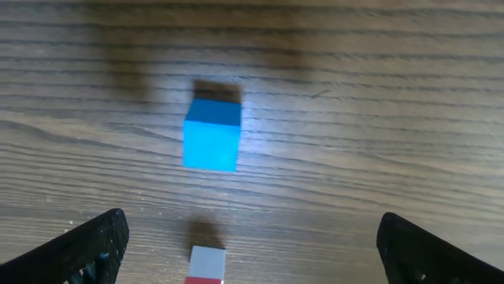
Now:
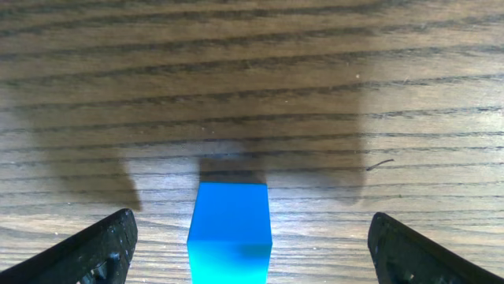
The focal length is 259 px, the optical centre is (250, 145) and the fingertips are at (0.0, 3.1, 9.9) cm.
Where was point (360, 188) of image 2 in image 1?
[308, 113]
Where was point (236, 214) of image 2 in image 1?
[218, 113]
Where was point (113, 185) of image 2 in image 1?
[129, 96]
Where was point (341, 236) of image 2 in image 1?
[296, 157]
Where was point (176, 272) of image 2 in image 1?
[167, 185]
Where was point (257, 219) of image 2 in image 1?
[232, 118]
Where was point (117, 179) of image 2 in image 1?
[133, 91]
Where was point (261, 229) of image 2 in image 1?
[234, 122]
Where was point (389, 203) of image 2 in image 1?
[329, 130]
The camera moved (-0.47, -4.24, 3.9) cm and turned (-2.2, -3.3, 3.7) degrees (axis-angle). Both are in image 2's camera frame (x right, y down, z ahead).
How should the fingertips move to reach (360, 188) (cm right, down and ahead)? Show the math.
In image 1: (308, 113)
Lens distortion: small
Corrected for the turn = (308, 113) rotated by (2.2, 3.3, -3.7) degrees = (322, 98)
Disparity in y = 98 - 188 = -90 px
Pixels from centre = 98 - 145 = -47 px
Depth = (focal length × move down - pixels from centre × move ahead) / disparity = (259 × (-4.24) - (-47) × 3.9) / (-90) = (-1098.16 - (-183.3)) / (-90) = -914.86 / (-90) = 10.2 cm
Right of the camera = (x - centre x) × depth / focal length = (360 - 250) × 10.2 / 259 = 4.3 cm
Down from the camera = (y - centre y) × depth / focal length = (188 - 145) × 10.2 / 259 = 1.7 cm
Offset = (right, down, depth) - fingertips = (4.3, 1.7, 10.2) - (0.0, 3.1, 9.9) = (4.3, -1.4, 0.3) cm
Between the fingers? maybe
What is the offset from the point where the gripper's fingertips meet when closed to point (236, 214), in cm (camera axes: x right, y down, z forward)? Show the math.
In image 1: (218, 113)
Lens distortion: small
Corrected for the turn = (218, 113) rotated by (2.2, 3.3, -3.7) degrees = (231, 105)
Disparity in y = 105 - 214 = -109 px
Pixels from centre = 105 - 145 = -40 px
Depth = (focal length × move down - pixels from centre × move ahead) / disparity = (259 × (-4.24) - (-40) × 3.9) / (-109) = (-1098.16 - (-156)) / (-109) = -942.16 / (-109) = 8.6 cm
Right of the camera = (x - centre x) × depth / focal length = (236 - 250) × 8.6 / 259 = -0.5 cm
Down from the camera = (y - centre y) × depth / focal length = (214 - 145) × 8.6 / 259 = 2.3 cm
Offset = (right, down, depth) - fingertips = (-0.5, 2.3, 8.6) - (0.0, 3.1, 9.9) = (-0.5, -0.8, -1.3) cm
Between the fingers? maybe
